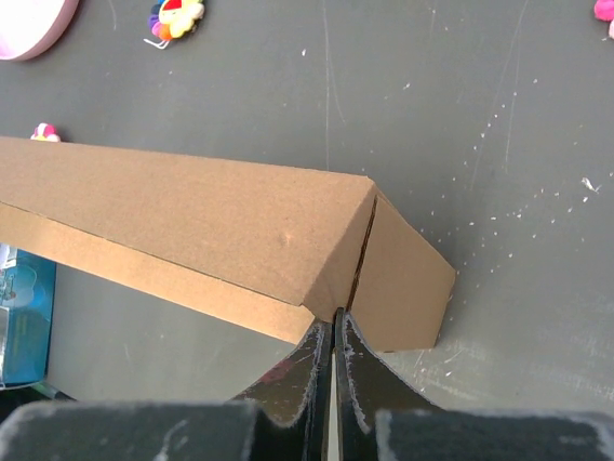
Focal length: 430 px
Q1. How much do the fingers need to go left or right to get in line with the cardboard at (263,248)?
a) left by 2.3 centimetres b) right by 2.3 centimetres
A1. a

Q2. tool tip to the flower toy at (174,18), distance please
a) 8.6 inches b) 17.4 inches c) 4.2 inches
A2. b

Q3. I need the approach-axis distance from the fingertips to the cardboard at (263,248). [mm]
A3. 12 millimetres.

